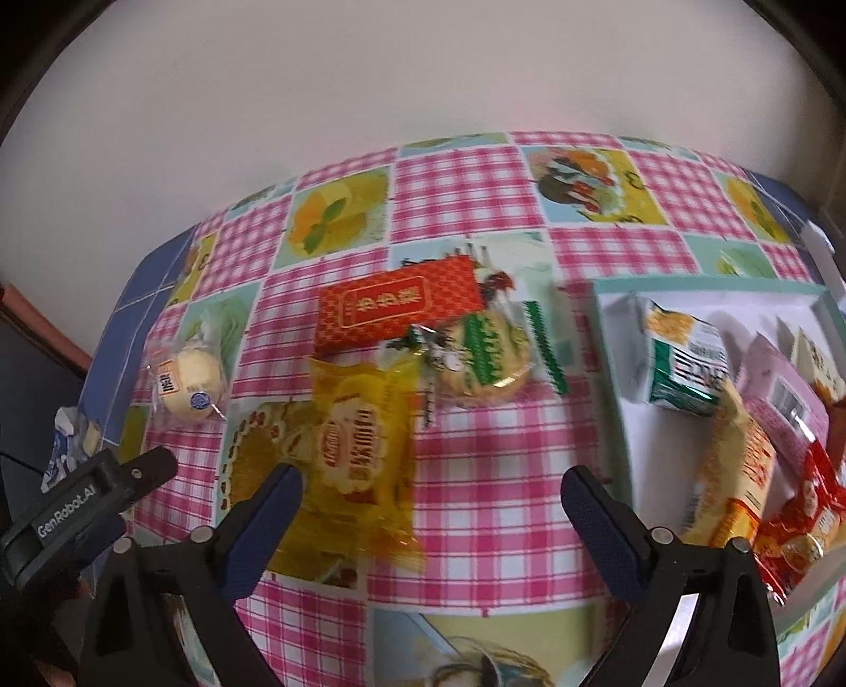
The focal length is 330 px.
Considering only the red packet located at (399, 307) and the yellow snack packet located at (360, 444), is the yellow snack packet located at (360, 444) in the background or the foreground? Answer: The foreground.
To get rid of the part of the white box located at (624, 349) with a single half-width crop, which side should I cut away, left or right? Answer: Right.
